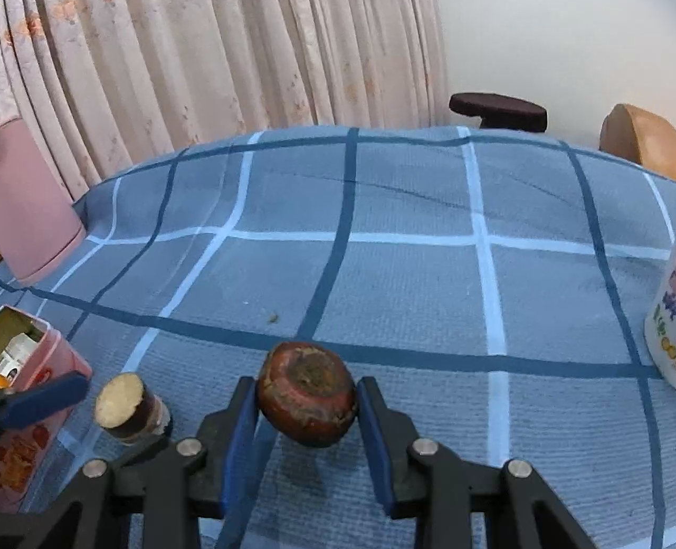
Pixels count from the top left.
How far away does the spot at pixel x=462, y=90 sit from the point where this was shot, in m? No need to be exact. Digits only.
1.97

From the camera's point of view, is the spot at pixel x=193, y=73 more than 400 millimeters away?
Yes

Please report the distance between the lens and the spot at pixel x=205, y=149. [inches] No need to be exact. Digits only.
13

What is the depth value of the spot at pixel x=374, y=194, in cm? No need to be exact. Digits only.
26

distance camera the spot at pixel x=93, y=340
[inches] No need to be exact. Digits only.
8

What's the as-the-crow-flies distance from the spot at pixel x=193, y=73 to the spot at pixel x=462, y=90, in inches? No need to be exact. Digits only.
74

